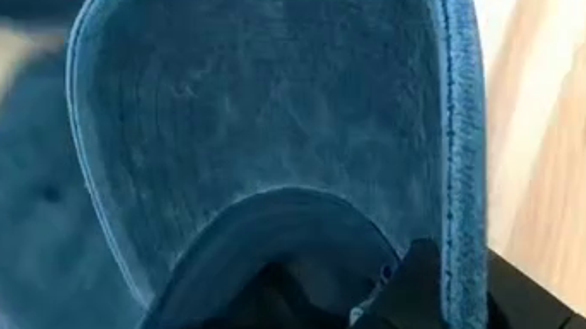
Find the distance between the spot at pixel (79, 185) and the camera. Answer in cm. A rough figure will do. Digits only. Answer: 33
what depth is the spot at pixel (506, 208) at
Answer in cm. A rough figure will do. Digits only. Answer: 34
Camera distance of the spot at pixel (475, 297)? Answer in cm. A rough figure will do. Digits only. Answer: 7
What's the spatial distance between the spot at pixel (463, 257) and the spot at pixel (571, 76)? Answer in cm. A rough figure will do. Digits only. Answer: 32
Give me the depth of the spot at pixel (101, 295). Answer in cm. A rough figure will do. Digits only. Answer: 32
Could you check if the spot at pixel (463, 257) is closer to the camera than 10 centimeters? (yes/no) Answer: yes
